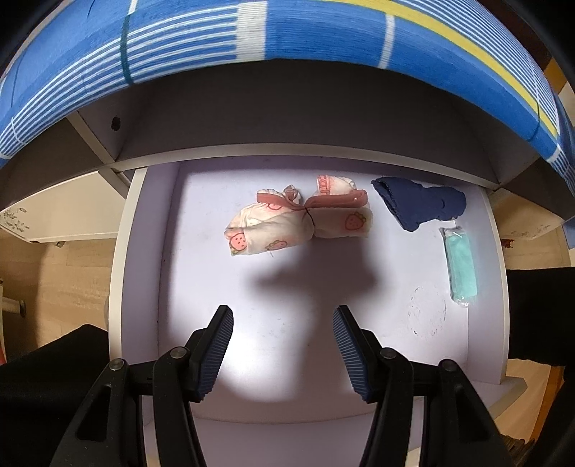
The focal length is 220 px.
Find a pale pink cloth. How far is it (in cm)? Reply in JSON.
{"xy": [276, 222], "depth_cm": 20.3}
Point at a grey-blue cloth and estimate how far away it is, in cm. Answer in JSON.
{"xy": [414, 205], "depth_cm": 23.5}
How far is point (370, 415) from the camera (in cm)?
18.6
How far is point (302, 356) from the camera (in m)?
0.209
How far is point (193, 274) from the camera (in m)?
0.227
